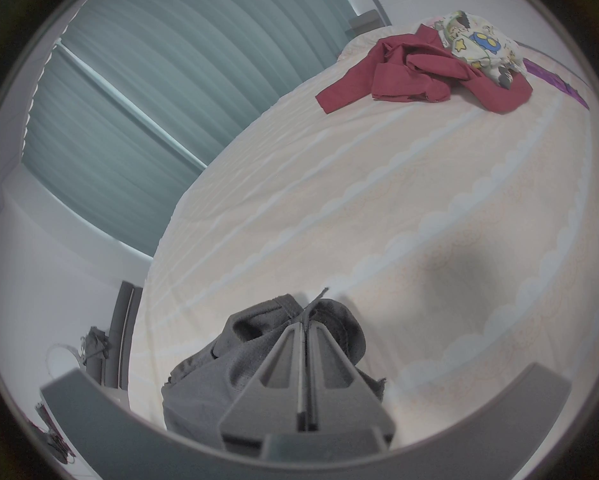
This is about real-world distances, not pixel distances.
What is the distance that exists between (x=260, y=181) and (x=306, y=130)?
14.2 centimetres

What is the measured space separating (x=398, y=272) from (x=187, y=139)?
1616mm

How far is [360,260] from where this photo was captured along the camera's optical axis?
121mm

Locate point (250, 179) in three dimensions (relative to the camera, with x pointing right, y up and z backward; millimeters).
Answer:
(-107, 130, -336)

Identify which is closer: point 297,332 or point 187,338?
point 297,332

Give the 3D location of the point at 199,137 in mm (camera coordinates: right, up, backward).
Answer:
(-819, 831, -1092)

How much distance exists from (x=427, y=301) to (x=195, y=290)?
0.319 metres

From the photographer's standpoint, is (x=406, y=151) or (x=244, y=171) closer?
(x=406, y=151)

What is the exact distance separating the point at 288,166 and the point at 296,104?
432mm

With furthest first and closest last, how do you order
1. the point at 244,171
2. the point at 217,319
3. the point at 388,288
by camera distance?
1. the point at 244,171
2. the point at 217,319
3. the point at 388,288

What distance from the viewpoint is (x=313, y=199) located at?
18.5 centimetres

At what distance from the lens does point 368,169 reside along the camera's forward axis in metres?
0.158

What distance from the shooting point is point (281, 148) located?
12.79 inches

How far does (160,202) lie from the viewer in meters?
1.392

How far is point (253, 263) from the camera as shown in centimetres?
19.3

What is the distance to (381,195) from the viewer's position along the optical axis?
0.136 metres

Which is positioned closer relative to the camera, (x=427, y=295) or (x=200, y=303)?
(x=427, y=295)

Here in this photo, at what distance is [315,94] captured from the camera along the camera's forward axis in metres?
0.440

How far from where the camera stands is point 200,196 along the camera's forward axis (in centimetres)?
61.3

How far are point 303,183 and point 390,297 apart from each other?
0.558ft

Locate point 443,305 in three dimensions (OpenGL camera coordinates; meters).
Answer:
(0.086, -0.039, -0.075)

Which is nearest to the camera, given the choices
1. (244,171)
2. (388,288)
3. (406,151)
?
(388,288)

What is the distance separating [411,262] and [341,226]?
0.066 meters
